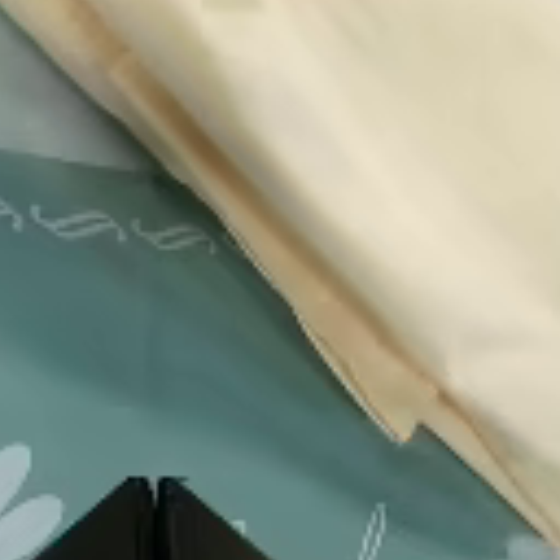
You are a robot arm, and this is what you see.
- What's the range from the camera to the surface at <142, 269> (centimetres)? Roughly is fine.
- ~33 centimetres.
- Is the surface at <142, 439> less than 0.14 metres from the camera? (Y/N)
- N.
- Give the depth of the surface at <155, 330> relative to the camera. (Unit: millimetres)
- ~328 millimetres.
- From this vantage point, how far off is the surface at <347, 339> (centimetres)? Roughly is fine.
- ~36 centimetres.
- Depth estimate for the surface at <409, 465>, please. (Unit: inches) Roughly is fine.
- ~15 inches.
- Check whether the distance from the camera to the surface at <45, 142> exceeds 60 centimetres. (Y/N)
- N.
